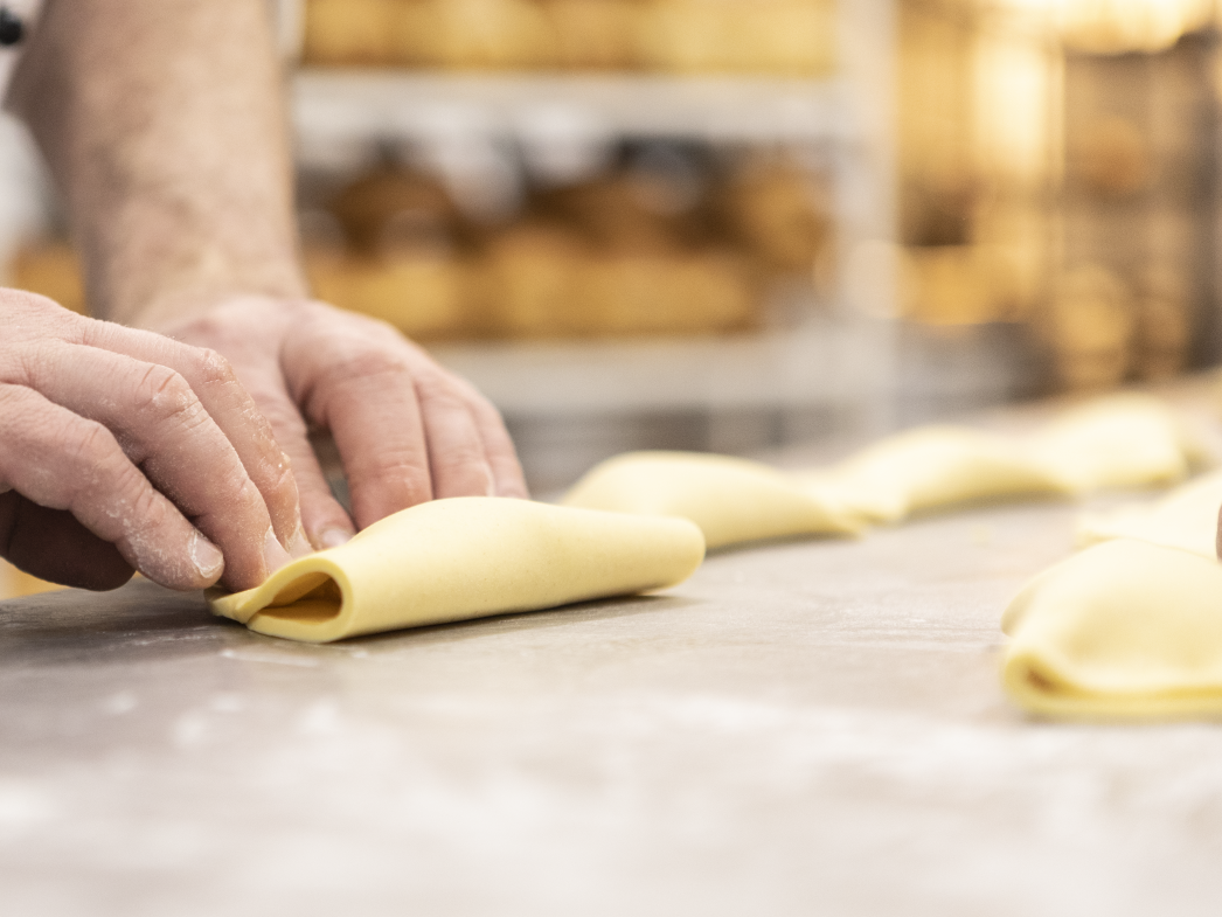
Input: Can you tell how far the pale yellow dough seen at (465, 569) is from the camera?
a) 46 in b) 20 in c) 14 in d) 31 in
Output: b
